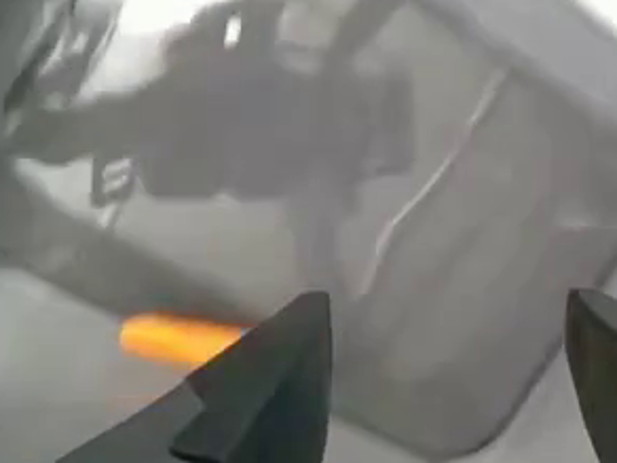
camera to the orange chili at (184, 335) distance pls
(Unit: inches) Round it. 7
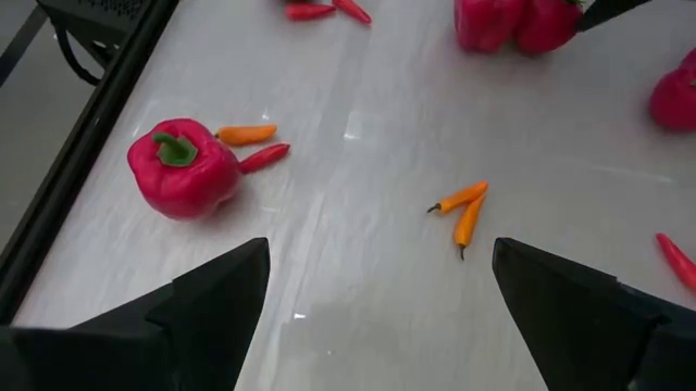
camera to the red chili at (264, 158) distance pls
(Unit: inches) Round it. 13
